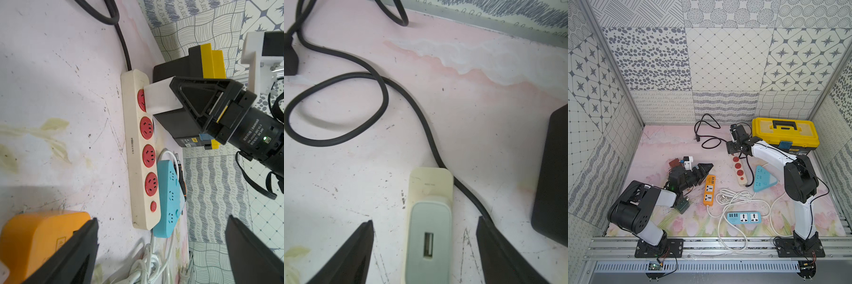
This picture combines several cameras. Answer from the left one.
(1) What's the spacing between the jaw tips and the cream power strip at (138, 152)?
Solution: The gap is 16.9 centimetres.
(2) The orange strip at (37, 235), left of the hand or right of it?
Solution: Easy: left.
